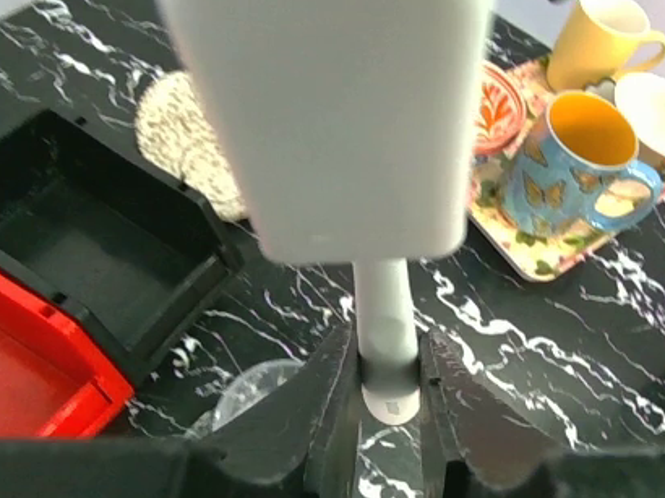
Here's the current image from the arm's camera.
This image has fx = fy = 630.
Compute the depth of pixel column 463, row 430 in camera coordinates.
84 mm
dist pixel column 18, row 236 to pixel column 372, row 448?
307 mm
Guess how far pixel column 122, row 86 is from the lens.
595 mm
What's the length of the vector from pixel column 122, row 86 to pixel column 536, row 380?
449 mm
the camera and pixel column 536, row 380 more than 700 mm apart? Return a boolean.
false
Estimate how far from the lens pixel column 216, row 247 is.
471 mm
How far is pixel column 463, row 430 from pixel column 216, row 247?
401 mm
